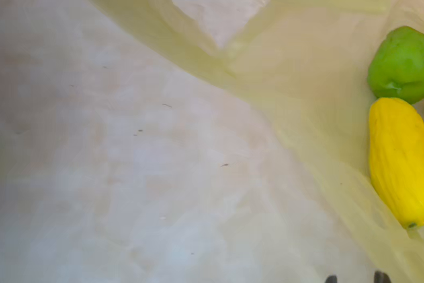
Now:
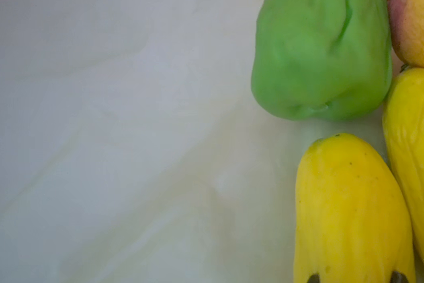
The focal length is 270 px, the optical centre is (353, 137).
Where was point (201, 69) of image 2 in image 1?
[327, 47]
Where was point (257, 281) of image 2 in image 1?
[355, 140]
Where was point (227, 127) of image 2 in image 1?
[341, 76]
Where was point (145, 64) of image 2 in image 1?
[297, 34]
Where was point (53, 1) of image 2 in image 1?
out of view
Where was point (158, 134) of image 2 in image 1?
[306, 67]
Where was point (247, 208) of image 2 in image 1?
[350, 111]
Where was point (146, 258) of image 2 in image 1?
[301, 115]
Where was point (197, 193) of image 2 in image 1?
[326, 98]
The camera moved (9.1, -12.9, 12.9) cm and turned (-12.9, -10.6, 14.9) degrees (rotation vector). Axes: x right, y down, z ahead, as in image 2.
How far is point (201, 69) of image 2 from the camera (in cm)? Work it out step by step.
In image 1: (327, 47)
Lens distortion: small, but non-square pixels can throw off triangulation
Depth by eye ≈ 17.6 cm
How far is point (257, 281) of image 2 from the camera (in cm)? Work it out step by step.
In image 1: (355, 140)
Lens distortion: small, but non-square pixels can throw off triangulation
Depth by eye ≈ 13.2 cm
